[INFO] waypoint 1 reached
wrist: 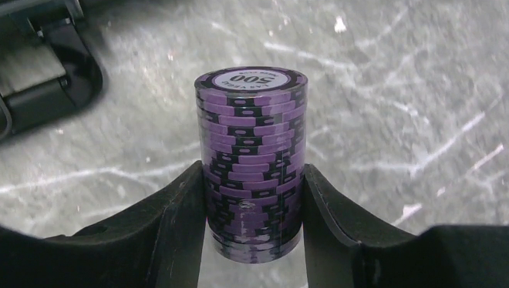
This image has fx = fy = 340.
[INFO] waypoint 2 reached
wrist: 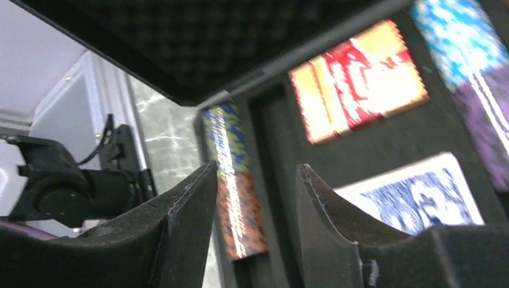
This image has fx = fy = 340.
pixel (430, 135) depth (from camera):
9 inches
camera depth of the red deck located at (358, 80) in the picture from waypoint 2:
10 inches
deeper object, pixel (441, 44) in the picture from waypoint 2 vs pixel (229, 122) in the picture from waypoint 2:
Pixel (229, 122) in the picture from waypoint 2
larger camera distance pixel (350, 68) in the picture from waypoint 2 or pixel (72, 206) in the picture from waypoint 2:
Pixel (72, 206) in the picture from waypoint 2
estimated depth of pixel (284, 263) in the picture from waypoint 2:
11 inches
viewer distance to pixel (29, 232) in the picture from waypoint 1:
9 inches
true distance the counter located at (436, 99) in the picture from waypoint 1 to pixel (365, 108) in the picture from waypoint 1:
3 inches
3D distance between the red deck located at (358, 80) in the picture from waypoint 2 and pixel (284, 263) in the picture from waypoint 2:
6 inches
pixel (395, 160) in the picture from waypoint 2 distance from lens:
9 inches
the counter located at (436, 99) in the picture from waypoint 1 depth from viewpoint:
12 inches
